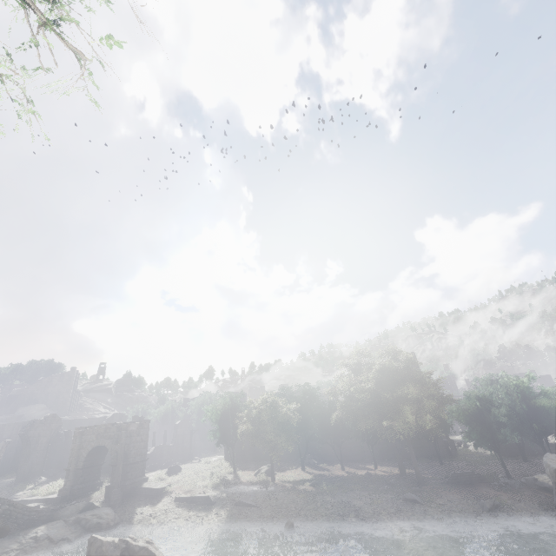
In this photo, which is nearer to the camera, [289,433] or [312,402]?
[289,433]

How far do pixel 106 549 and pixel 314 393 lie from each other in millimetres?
25504

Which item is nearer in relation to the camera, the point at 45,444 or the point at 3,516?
the point at 3,516

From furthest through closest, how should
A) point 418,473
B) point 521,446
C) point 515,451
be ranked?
point 515,451, point 521,446, point 418,473

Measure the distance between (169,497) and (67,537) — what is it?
8.14 meters

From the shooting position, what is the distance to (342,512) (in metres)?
21.4

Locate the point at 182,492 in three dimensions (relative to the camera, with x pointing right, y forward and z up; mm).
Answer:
(-9210, 26672, -20546)

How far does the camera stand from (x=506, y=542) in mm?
17250

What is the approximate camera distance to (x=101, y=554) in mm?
15805

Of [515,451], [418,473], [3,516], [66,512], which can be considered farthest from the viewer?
[515,451]

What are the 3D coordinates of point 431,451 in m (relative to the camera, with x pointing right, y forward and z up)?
(20.84, 37.78, -23.55)

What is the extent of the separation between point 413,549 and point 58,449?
47.6 meters

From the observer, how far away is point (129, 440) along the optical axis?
28.4 meters

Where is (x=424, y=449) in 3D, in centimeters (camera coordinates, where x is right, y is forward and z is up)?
(2001, 3800, -2345)

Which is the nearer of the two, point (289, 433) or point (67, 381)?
point (289, 433)

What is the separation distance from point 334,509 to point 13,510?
2291 cm

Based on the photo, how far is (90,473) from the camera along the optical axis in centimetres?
2933

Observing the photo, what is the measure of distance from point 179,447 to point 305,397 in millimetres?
28966

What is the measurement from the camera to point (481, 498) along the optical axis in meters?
22.2

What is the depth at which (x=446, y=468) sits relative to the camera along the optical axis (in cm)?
3005

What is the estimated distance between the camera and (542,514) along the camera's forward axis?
19688mm

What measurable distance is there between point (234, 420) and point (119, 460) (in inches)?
489

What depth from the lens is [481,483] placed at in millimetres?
24531
